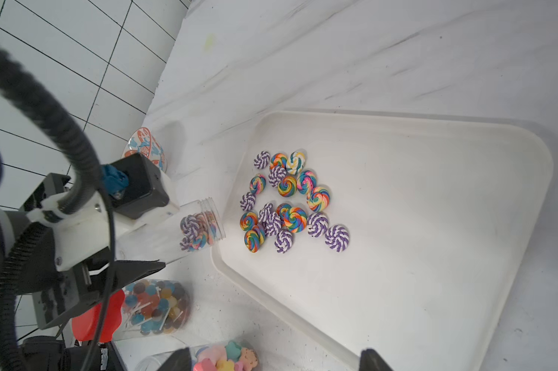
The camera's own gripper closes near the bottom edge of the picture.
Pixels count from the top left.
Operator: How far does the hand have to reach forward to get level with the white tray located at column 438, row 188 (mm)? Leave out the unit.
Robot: 148
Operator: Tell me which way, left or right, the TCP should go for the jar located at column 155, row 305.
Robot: left
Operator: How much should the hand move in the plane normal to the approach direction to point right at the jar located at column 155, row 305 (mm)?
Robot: left by 161 / down by 159
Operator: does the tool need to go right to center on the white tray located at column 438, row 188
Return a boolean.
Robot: True
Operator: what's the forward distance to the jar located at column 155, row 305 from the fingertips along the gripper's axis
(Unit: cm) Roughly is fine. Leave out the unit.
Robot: 19
